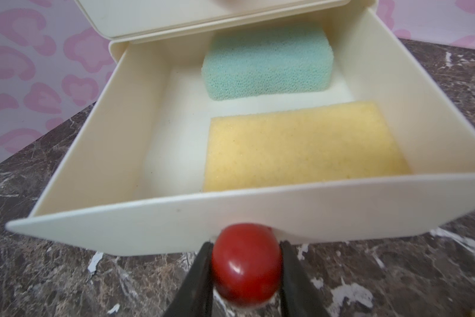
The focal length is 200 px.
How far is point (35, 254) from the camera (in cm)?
21.7
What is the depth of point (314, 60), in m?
0.16
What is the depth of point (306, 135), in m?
0.14
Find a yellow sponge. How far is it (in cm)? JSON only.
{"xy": [334, 142], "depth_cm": 13.3}
